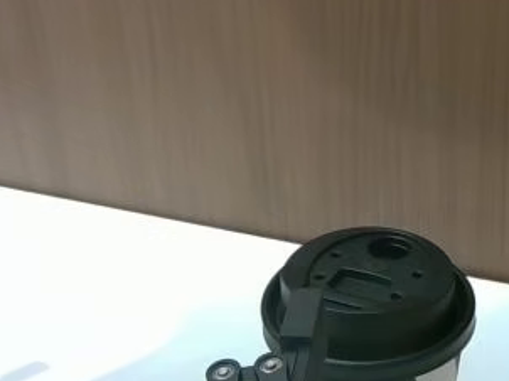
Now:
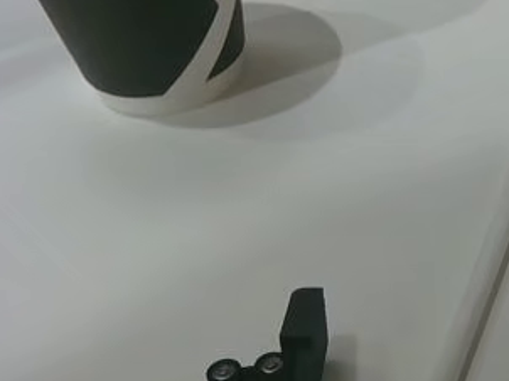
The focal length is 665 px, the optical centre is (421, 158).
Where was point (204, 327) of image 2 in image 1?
out of view
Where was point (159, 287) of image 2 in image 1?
out of view
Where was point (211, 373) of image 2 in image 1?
on the gripper
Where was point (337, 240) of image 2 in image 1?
out of view
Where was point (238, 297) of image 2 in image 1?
out of view
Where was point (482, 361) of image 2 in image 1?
out of view
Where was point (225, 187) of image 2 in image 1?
out of view
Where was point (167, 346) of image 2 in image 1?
out of view
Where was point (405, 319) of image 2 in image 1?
out of view
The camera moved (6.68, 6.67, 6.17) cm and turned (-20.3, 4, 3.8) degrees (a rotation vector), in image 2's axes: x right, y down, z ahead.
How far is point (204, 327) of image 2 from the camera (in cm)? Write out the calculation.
In image 1: out of view, so can't triangulate
Depth ≈ 18.6 cm
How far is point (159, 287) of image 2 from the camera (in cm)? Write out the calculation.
In image 1: out of view, so can't triangulate
Depth ≈ 19.7 cm
